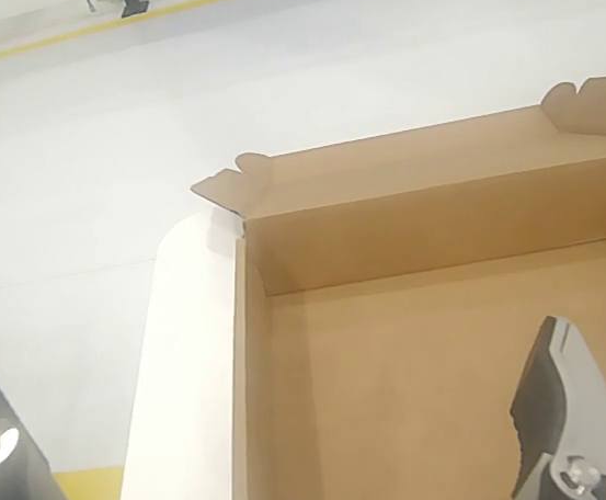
I'd like the distance from the camera to the spot at pixel (82, 34).
A. 2.93 m B. 4.62 m
A. 2.93 m
Between the spot at pixel (412, 42) and the spot at pixel (375, 274), which is nearer the lens?
A. the spot at pixel (412, 42) B. the spot at pixel (375, 274)
B. the spot at pixel (375, 274)
From the camera's point of view, is the spot at pixel (587, 63) or the spot at pixel (39, 54) farther away?
A. the spot at pixel (587, 63) B. the spot at pixel (39, 54)
B. the spot at pixel (39, 54)
Depth reading at the spot at pixel (7, 146)?
A. 0.67 m B. 1.22 m C. 0.37 m D. 2.22 m
D. 2.22 m
